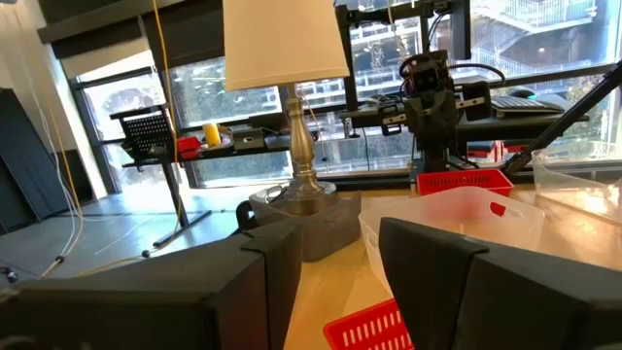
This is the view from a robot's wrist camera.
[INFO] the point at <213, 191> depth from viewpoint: 4440 millimetres.
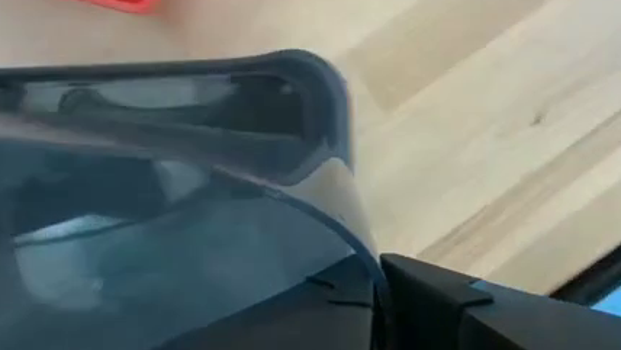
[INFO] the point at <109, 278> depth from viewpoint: 205 millimetres.
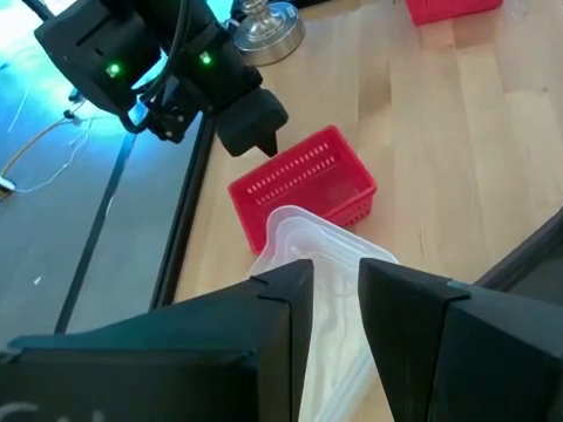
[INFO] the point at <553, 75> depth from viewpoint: 467 millimetres.
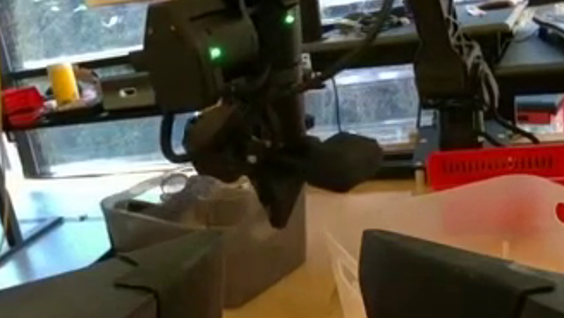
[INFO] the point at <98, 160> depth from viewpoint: 4127 millimetres.
